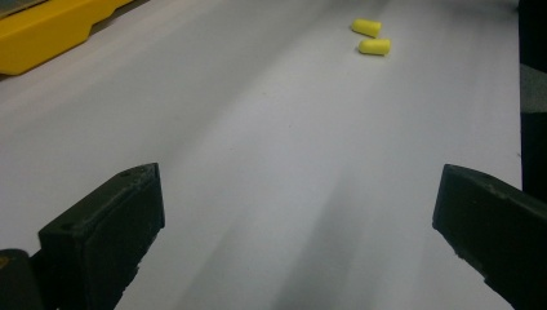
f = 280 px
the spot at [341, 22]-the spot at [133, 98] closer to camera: The spot at [133, 98]
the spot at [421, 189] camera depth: 165 mm
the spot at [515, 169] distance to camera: 183 mm
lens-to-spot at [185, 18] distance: 229 mm
